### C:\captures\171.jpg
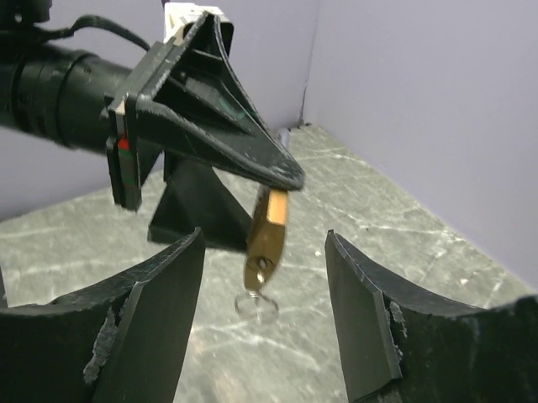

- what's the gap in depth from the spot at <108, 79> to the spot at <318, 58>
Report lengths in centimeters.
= 59.0
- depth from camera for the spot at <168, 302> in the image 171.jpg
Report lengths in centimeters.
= 10.1
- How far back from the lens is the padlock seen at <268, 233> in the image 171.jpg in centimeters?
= 15.4
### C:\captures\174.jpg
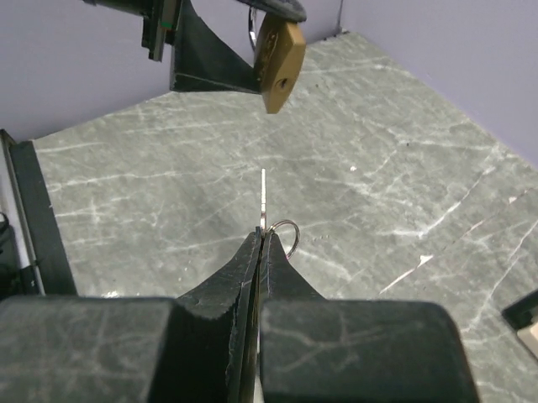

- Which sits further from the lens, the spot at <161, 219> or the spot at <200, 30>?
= spot at <161, 219>
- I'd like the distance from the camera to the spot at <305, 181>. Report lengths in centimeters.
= 52.2
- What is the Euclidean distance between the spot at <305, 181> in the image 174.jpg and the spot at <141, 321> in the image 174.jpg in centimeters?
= 49.5
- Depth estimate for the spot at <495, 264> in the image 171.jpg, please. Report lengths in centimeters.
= 59.4
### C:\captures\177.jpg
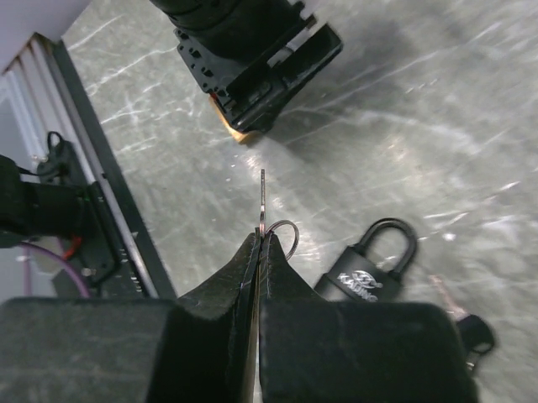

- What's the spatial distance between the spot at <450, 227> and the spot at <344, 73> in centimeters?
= 16.4
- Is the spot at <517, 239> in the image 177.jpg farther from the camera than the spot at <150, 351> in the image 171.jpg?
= Yes.
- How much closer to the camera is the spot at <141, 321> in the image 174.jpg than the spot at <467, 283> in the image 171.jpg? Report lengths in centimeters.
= 52.5
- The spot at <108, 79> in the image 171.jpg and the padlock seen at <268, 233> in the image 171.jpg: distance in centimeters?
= 12.3
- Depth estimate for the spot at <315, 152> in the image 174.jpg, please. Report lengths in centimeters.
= 55.7
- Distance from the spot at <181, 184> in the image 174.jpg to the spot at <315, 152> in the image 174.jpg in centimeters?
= 22.6
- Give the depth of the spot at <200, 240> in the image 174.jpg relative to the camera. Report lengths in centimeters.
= 46.0
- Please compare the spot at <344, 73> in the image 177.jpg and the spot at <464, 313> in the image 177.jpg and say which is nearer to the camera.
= spot at <464, 313> in the image 177.jpg
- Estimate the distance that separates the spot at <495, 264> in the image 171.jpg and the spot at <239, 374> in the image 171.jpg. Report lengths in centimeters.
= 49.1
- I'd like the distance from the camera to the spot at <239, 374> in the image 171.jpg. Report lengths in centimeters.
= 41.7
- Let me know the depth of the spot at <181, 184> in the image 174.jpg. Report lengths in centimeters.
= 51.1
